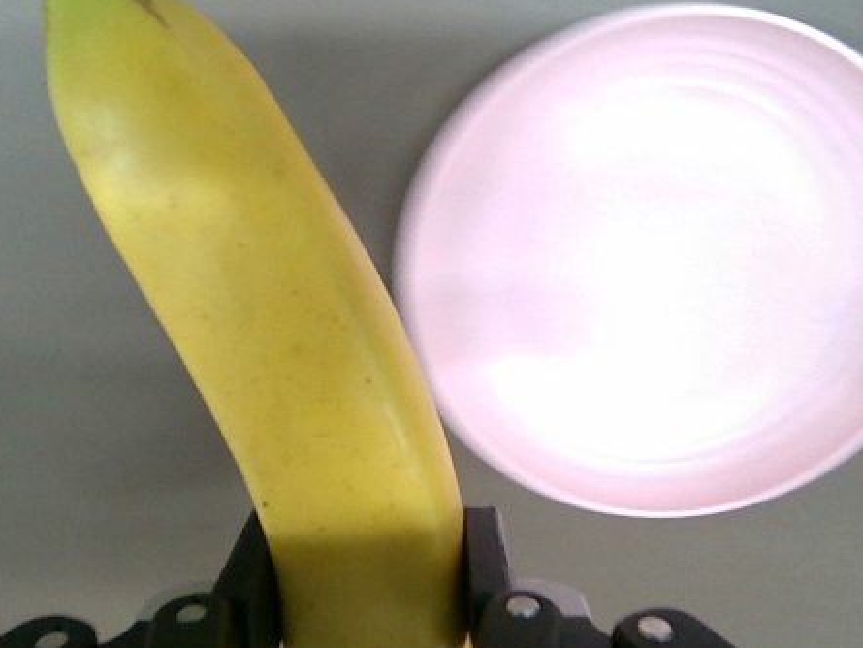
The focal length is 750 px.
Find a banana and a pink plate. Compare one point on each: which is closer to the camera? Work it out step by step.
Banana: at (241, 251), depth ~ 11.6 cm
Pink plate: at (681, 253), depth ~ 28.5 cm
Depths: 11.6 < 28.5
Answer: banana
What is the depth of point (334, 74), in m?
0.286
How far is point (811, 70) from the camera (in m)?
0.254
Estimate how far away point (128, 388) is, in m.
0.337
